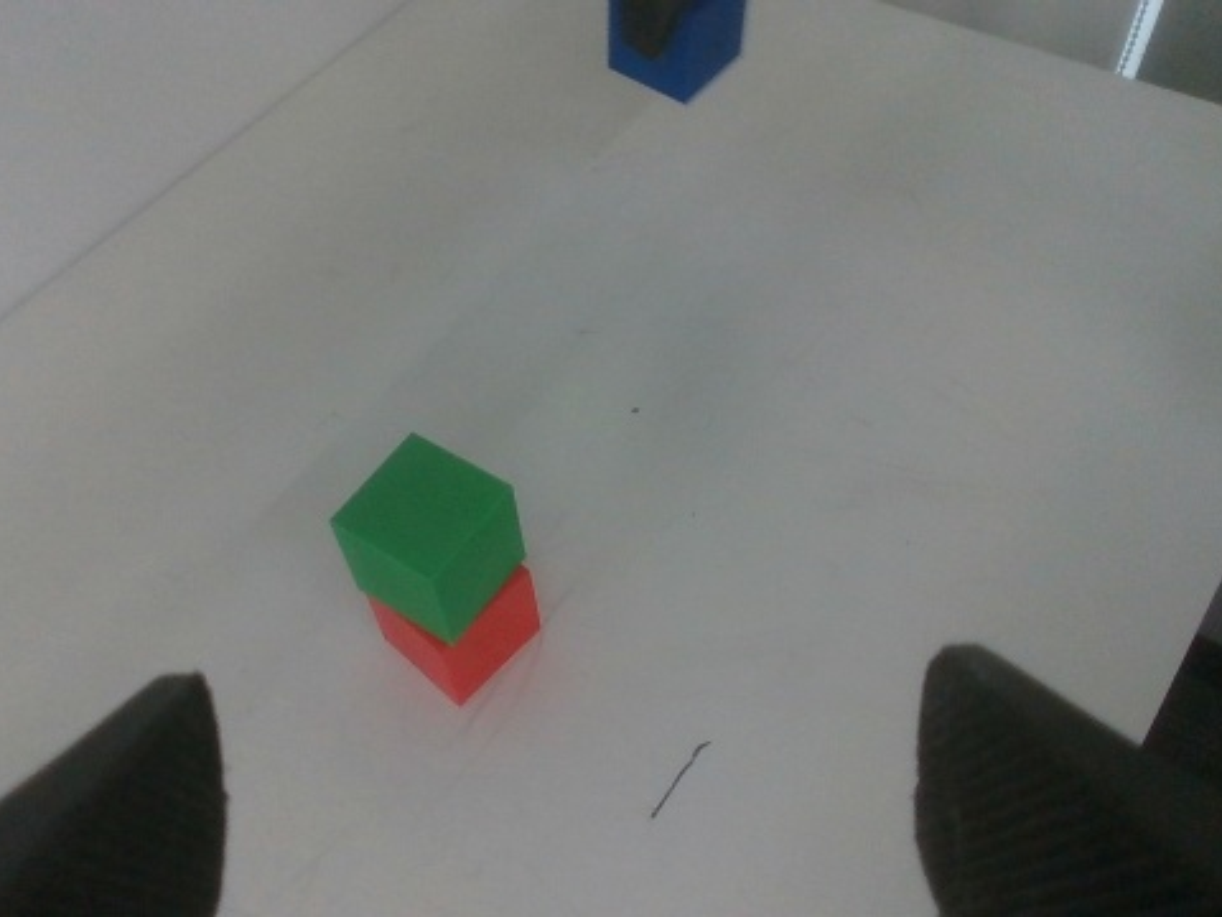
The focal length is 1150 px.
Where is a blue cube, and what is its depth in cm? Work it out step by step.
Pixel: (706, 52)
Edges: (609, 52), (739, 52)
Size in the image = 739 − 609 = 130 px
Physical size ≈ 5.6 cm
Depth = focal length × physical size / size in the image = 1150 × 5.6 / 130 = 49.5 cm
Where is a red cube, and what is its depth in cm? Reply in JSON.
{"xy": [472, 643], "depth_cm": 46.8}
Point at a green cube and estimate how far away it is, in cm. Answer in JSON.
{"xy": [426, 531], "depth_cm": 41.9}
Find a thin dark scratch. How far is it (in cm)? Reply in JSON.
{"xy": [675, 780], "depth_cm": 46.9}
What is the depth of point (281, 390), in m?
0.65
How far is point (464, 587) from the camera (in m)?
0.43
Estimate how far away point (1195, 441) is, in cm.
53.4
